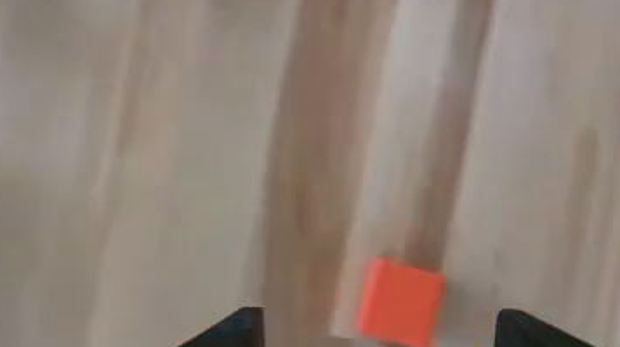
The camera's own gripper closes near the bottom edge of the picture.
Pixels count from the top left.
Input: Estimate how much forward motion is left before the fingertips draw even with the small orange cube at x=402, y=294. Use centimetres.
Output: 10.8 centimetres
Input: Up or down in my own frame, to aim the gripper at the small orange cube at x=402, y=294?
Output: Down
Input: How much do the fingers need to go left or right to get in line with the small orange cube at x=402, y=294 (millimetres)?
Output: Right by 15 millimetres
